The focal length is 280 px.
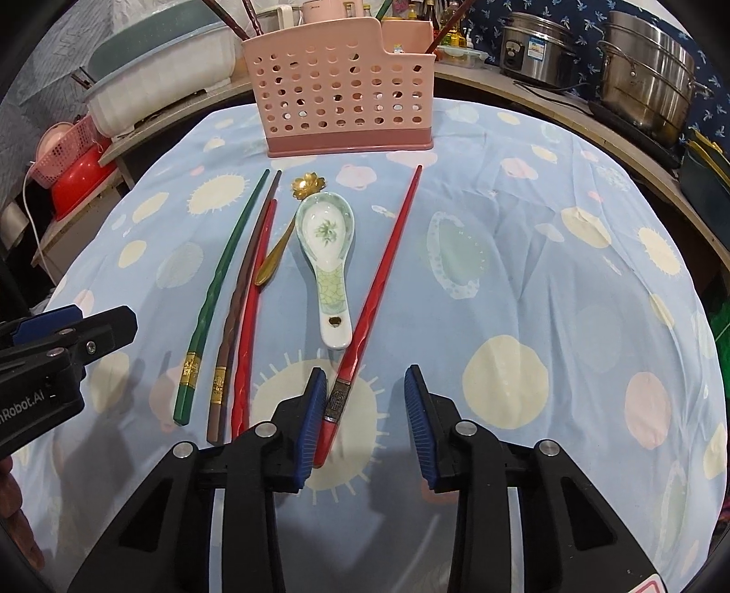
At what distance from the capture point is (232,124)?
0.36 meters

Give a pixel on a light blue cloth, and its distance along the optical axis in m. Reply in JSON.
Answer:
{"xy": [524, 283], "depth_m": 0.151}

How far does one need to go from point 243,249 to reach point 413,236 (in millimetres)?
118

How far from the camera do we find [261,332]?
14.5cm

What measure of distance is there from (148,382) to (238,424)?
2.92 inches

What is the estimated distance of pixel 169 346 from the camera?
5.60 inches

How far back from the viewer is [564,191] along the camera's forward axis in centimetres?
20.6

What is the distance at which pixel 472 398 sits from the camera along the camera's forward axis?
11.9 centimetres

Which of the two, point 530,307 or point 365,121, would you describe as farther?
point 365,121

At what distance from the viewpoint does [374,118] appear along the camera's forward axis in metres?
0.24

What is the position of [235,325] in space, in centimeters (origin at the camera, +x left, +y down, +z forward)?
(7.3, 1.1, 14.6)

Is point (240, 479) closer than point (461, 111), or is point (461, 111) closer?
point (240, 479)

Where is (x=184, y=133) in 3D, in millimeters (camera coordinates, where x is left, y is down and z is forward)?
(402, -382, 439)

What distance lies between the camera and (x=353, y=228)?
17.3cm

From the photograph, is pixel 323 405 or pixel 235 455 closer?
pixel 235 455

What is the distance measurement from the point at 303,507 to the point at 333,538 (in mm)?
18

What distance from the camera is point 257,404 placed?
0.401 feet

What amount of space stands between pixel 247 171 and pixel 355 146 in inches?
4.63
